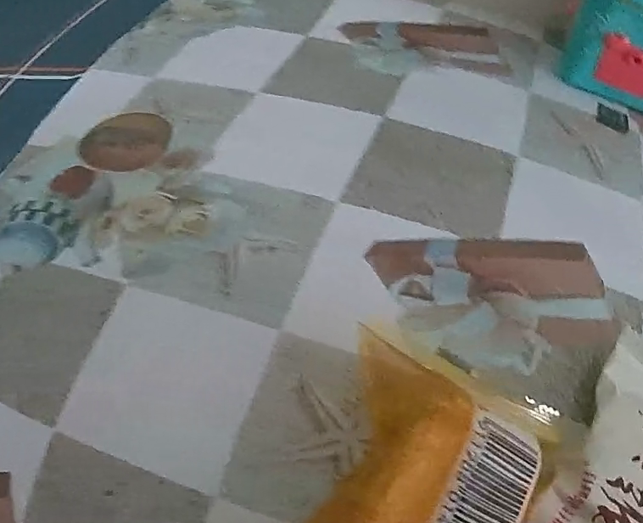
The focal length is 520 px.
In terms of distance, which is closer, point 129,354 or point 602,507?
point 602,507

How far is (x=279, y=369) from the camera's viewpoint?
0.17 meters

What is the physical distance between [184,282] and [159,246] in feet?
0.07

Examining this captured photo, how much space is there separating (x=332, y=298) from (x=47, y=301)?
0.380ft

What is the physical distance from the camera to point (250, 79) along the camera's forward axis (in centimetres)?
26.4

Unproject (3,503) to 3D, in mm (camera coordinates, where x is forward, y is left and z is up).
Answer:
(145, 117, -75)

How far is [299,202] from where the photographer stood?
0.21 m

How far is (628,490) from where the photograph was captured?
0.406ft

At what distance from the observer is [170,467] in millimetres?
153

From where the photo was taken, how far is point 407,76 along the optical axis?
0.27m

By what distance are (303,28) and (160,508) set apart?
0.26m

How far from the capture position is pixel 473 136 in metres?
0.24

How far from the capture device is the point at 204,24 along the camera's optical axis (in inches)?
11.89

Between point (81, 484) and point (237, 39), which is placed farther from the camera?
point (237, 39)

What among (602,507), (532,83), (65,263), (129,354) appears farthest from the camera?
(532,83)

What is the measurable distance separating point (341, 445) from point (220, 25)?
10.32 inches

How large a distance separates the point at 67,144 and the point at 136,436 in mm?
163

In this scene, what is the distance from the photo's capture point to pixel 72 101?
0.27 metres

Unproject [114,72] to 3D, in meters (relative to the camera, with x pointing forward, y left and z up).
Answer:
(0.278, 0.123, 0.116)

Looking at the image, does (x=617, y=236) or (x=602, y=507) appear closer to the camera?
(x=602, y=507)

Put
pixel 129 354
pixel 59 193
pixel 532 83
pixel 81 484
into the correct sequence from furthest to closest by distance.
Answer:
pixel 532 83
pixel 59 193
pixel 129 354
pixel 81 484

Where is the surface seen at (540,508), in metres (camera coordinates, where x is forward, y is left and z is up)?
(0.129, -0.063, -0.070)

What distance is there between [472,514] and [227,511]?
77 millimetres
